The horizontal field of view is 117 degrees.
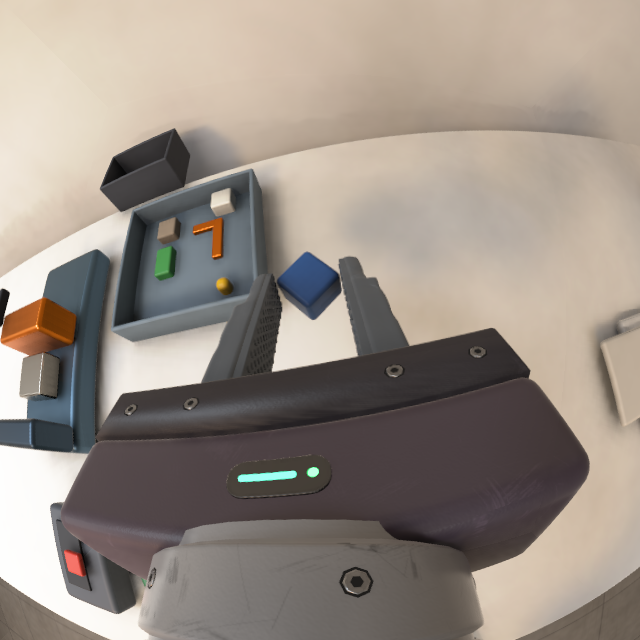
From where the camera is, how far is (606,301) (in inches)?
9.84

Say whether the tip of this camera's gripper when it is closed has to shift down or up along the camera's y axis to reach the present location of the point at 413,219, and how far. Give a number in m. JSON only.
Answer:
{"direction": "up", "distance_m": 0.087}

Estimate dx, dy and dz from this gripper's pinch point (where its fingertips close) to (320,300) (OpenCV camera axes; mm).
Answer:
(7, 10, -7)

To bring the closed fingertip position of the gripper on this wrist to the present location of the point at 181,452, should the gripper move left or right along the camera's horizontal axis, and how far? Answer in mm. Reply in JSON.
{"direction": "left", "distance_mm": 23}

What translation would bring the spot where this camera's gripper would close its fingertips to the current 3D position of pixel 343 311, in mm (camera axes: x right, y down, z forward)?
(28, 13, 106)

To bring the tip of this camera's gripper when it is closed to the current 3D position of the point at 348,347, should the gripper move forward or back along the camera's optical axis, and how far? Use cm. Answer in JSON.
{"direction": "forward", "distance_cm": 9.3}

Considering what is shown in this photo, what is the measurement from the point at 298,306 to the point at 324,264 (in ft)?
0.097

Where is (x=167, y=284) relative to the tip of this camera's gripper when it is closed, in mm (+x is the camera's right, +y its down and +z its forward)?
(-165, -19, 138)

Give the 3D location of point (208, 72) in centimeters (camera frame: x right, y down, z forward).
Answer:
(-16.9, -37.6, 35.1)

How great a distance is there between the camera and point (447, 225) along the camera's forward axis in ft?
1.016

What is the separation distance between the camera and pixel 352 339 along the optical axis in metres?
0.279

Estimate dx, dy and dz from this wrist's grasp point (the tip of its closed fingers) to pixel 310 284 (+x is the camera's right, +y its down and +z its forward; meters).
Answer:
(0.001, 0.001, -0.009)

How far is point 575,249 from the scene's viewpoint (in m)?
0.278

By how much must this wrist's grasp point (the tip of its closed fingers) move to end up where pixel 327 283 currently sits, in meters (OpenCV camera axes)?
(0.010, 0.001, -0.010)

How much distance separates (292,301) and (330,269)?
0.031 meters

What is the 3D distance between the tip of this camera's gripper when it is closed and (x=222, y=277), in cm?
16.2

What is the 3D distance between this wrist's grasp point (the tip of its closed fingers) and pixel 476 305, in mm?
179

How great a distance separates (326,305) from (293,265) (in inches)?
1.23

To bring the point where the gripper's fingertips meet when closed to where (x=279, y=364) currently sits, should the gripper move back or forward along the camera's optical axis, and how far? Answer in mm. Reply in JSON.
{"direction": "forward", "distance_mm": 96}

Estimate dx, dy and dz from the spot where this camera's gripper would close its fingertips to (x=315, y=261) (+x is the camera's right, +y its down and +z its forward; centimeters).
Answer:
(0.4, -1.3, -0.4)
